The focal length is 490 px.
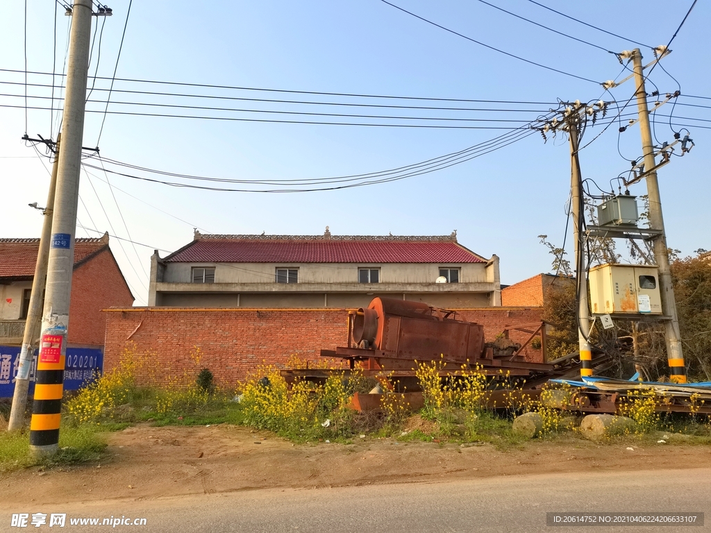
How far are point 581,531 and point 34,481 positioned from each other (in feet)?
19.5

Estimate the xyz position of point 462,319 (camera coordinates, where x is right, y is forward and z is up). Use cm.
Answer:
(326, 1505, -162)

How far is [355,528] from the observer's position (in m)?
4.28

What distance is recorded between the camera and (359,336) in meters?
11.2

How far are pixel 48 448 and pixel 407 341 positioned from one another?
268 inches

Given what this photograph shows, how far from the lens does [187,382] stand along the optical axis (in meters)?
15.6

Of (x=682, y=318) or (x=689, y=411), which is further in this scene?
(x=682, y=318)

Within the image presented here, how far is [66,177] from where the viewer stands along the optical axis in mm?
7168

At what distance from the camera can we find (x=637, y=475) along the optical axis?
20.0ft

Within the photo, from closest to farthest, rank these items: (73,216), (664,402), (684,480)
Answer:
(684,480), (73,216), (664,402)

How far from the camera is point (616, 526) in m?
4.35

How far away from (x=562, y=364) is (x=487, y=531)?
9.71 meters

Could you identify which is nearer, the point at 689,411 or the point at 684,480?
the point at 684,480

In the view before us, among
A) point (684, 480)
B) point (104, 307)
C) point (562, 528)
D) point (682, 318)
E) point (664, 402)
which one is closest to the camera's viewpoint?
point (562, 528)

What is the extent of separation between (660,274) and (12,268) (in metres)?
25.0

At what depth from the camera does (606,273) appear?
10672mm

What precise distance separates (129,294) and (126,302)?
2.56ft

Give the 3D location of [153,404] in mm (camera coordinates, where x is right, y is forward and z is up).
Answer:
(-5164, 12555, -3534)

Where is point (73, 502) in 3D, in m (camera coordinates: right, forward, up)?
(-2.96, 5.17, -2.48)

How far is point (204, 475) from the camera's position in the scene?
6.20 metres

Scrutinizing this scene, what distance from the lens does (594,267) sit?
36.4 feet

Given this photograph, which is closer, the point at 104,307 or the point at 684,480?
the point at 684,480

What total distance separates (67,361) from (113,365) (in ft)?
4.78
